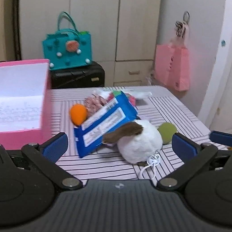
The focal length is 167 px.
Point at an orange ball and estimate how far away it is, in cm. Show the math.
Position in the image: (78, 113)
Opposite edges: (71, 121), (85, 106)
Size in pixels = sqrt((85 - 71)^2 + (121 - 106)^2) = 21 px
True size: about 4.5 cm
Distance = focal length * true size / size in pixels = 167 * 4.5 / 21 = 35.8 cm
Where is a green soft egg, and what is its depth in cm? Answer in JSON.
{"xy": [167, 132], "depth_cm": 31.8}
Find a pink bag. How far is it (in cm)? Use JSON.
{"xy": [173, 69], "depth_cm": 103.0}
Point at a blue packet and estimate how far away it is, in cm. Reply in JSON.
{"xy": [105, 121], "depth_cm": 29.8}
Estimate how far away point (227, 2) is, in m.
0.610
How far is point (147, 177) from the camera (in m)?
0.254
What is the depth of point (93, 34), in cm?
113.2
